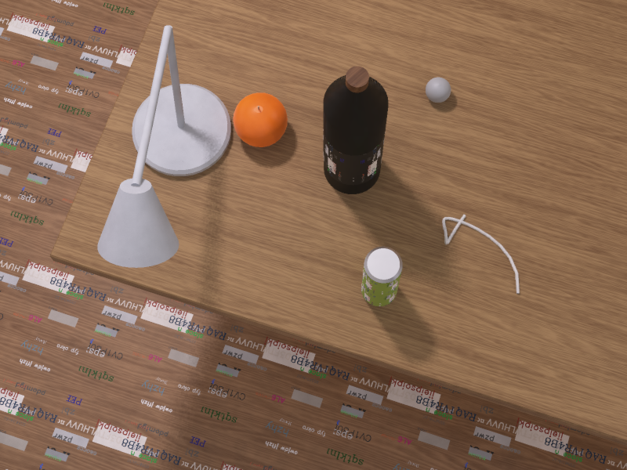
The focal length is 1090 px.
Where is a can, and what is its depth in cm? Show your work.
Position in the image: (381, 276)
Edges: (363, 273), (399, 279)
Span in pixels = sqrt((399 - 363)^2 + (279 - 273)^2) = 36 px
Real span ≈ 5.0 cm
Depth = focal length * real span / span in pixels = 1090 * 5.0 / 36 = 151.4 cm
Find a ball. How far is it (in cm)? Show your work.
Position in the image: (438, 89)
Edges: (425, 90), (450, 90)
Span in pixels = 450 - 425 = 25 px
Real span ≈ 3.7 cm
Depth = focal length * real span / span in pixels = 1090 * 3.7 / 25 = 161.3 cm
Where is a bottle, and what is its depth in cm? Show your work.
Position in the image: (353, 131)
Edges: (323, 130), (385, 130)
Span in pixels = 385 - 323 = 62 px
Real span ≈ 8.5 cm
Depth = focal length * real span / span in pixels = 1090 * 8.5 / 62 = 149.4 cm
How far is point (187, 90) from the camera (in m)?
1.720
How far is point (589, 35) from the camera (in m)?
1.763
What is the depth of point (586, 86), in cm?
173.4
